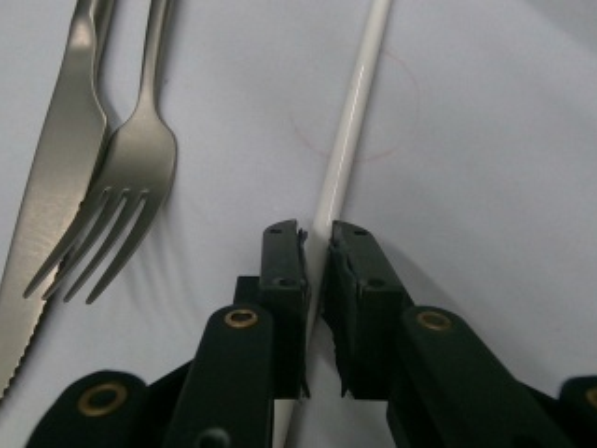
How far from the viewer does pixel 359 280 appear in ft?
0.234

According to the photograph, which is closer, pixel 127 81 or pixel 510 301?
pixel 510 301

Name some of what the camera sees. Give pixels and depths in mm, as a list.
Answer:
- white chopstick (355,111): 119 mm
- steel fork (135,168): 116 mm
- steel knife (49,215): 115 mm

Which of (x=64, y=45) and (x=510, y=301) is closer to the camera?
(x=510, y=301)

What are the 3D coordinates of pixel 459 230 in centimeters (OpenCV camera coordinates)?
(4.2, 0.2, 10.9)

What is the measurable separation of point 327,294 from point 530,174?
66 millimetres

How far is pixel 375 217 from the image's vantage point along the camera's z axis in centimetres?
11.1

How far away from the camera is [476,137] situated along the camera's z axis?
115mm

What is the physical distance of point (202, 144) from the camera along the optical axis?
0.391 feet

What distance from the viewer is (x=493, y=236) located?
108 mm

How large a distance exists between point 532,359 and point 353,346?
57 mm

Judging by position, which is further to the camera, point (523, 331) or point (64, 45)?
point (64, 45)

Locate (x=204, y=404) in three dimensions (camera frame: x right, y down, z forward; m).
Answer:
(-0.011, 0.022, 0.048)

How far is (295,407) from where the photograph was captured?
0.333 ft

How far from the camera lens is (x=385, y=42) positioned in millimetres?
123

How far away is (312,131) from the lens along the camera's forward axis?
11.8 centimetres

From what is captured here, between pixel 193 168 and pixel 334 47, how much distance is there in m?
0.057

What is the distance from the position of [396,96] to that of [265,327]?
8.4 cm
